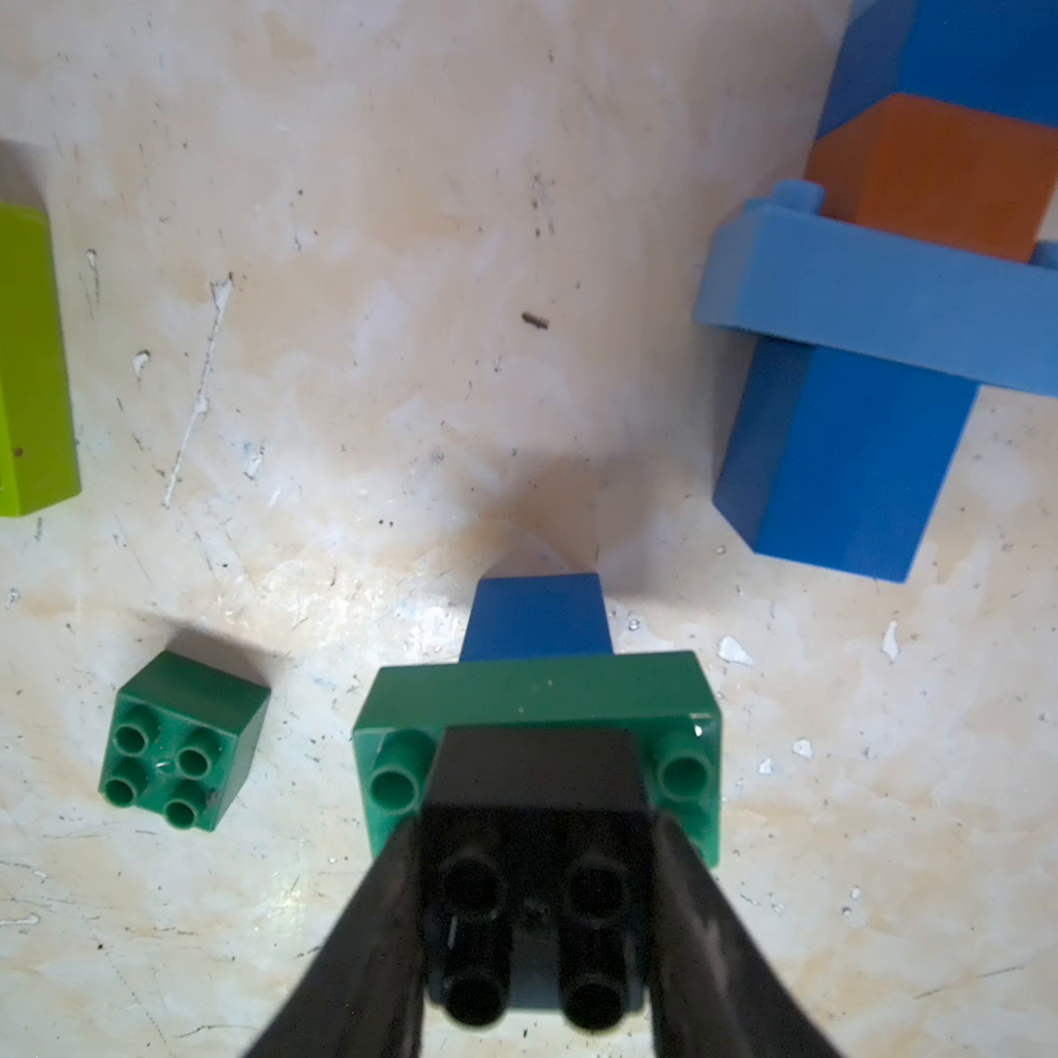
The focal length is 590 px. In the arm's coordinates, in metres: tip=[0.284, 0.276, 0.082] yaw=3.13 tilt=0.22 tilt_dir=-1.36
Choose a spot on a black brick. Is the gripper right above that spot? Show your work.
Black brick: pixel (535, 778)
Going straight down, the gripper lands at: (536, 846)
Offset right in the picture: about 0.001 m
Offset up in the picture: about 0.017 m
Picture right, in the arm's axes = (cos(yaw), sin(yaw)) = (cos(3.13), sin(3.13)) = (-1.000, 0.012)
Picture up, in the arm's axes = (-sin(yaw), cos(yaw)) = (-0.012, -1.000)
Move = offset right * picture right + offset up * picture up = 0.001 * (-1.000, 0.012) + 0.017 * (-0.012, -1.000) = (-0.001, -0.017) m
Goal = tip + move = (0.284, 0.276) + (-0.001, -0.017) = (0.283, 0.259) m
Distance to move = sqrt((-0.001)^2 + (-0.017)^2) = 0.017 m
Lined up (within 0.02 m)? 0.017 < 0.02, so yes
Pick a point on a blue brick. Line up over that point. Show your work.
Blue brick: pixel (538, 616)
Going straight down, the gripper lands at: (536, 846)
Offset right in the picture: about -0.001 m
Offset up in the picture: about 0.016 m
Picture right, in the arm's axes = (cos(yaw), sin(yaw)) = (cos(3.13), sin(3.13)) = (-1.000, 0.012)
Picture up, in the arm's axes = (-sin(yaw), cos(yaw)) = (-0.012, -1.000)
Move = offset right * picture right + offset up * picture up = -0.001 * (-1.000, 0.012) + 0.016 * (-0.012, -1.000) = (0.001, -0.016) m
Goal = tip + move = (0.284, 0.276) + (0.001, -0.016) = (0.285, 0.260) m
Distance to move = sqrt(0.001^2 + (-0.016)^2) = 0.016 m
Lined up before moving (within 0.02 m)? 0.016 < 0.02, so yes
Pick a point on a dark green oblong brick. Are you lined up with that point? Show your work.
Dark green oblong brick: pixel (535, 701)
Going straight down, the gripper lands at: (536, 846)
Offset right in the picture: about 0.000 m
Offset up in the picture: about 0.017 m
Picture right, in the arm's axes = (cos(yaw), sin(yaw)) = (cos(3.13), sin(3.13)) = (-1.000, 0.012)
Picture up, in the arm's axes = (-sin(yaw), cos(yaw)) = (-0.012, -1.000)
Move = offset right * picture right + offset up * picture up = 0.000 * (-1.000, 0.012) + 0.017 * (-0.012, -1.000) = (0.000, -0.017) m
Goal = tip + move = (0.284, 0.276) + (0.000, -0.017) = (0.284, 0.259) m
Distance to move = sqrt(0.000^2 + (-0.017)^2) = 0.017 m
Lined up (within 0.02 m)? 0.017 < 0.02, so yes
